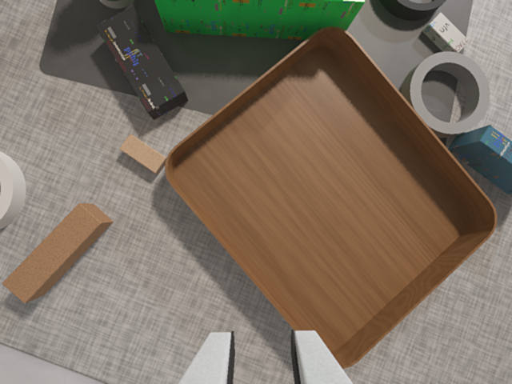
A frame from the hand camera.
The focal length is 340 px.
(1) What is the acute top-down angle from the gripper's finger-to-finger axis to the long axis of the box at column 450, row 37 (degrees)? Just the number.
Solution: 45
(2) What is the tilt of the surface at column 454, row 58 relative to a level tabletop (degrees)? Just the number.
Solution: 1
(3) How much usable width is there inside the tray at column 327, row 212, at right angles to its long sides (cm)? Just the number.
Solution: 26.3
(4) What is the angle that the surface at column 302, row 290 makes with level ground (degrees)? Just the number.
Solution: 0
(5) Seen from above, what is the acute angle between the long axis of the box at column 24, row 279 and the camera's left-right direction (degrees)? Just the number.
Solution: 48
